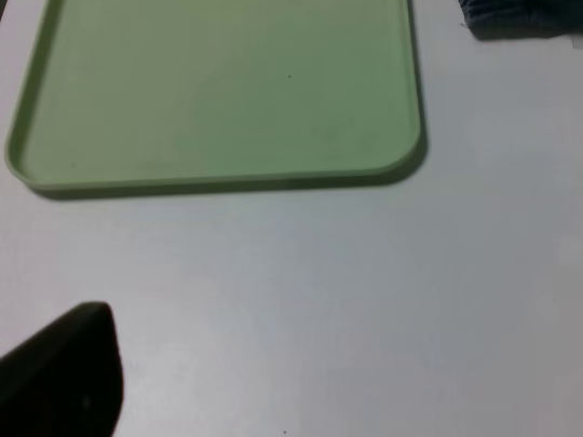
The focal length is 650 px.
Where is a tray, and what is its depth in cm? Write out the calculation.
Position in the image: (212, 51)
Opposite edges: (34, 55), (412, 55)
Apparent span = 412 − 34 = 378 px
Actual span ≈ 27.5 cm
Depth = focal length × actual span ÷ apparent span = 650 × 27.5 ÷ 378 = 47.3 cm
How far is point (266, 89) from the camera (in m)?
0.46
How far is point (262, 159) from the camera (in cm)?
42.8
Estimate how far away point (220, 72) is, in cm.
46.7
